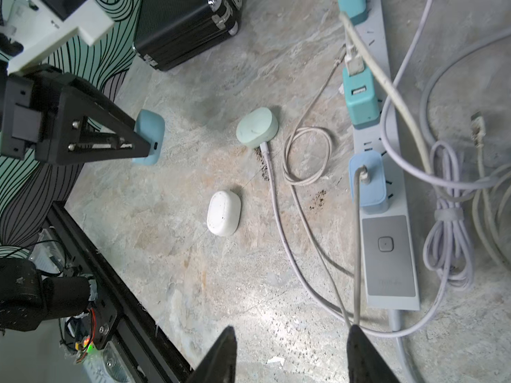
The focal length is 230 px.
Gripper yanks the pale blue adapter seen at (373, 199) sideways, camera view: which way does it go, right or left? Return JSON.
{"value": "left"}
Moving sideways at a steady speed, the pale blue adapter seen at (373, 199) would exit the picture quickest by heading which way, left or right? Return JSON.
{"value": "right"}
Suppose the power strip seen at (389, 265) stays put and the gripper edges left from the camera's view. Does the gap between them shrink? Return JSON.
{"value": "no"}
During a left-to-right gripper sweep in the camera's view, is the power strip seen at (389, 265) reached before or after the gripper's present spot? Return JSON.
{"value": "after"}
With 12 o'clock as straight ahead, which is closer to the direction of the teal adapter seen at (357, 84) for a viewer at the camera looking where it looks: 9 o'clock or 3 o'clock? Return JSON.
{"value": "3 o'clock"}
